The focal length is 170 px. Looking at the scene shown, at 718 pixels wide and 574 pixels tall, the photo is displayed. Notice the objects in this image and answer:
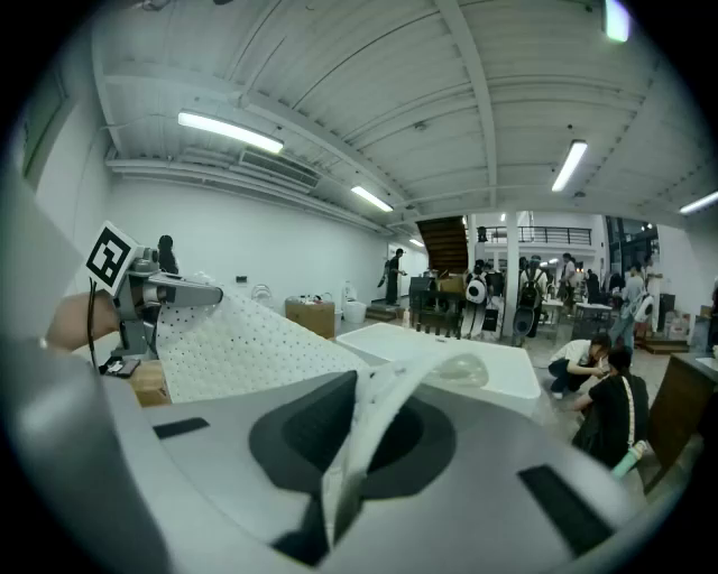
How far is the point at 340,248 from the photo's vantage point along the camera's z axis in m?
4.37

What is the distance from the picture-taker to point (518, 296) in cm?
282.3

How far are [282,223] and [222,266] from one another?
1.39 metres

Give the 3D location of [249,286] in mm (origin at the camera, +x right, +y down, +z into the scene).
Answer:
(-1972, -15, 2698)

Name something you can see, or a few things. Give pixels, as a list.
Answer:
- mat (376, 432)
- sheet (247, 338)

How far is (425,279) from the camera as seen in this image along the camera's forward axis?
439.9 cm

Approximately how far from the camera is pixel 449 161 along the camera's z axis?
2.15 meters

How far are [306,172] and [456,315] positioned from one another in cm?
416.5

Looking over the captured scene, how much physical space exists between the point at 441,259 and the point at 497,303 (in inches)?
109.31

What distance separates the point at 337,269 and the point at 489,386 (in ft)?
12.98

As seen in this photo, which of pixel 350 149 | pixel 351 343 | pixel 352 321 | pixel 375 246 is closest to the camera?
pixel 351 343

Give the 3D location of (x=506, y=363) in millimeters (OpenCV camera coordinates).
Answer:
(1039, 547, 927)

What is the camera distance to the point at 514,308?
281.3 cm

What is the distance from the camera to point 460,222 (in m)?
4.14

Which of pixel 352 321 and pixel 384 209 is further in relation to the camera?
pixel 352 321

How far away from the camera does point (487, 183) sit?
2510 millimetres

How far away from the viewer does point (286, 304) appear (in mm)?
3198

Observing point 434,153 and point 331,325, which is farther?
point 331,325
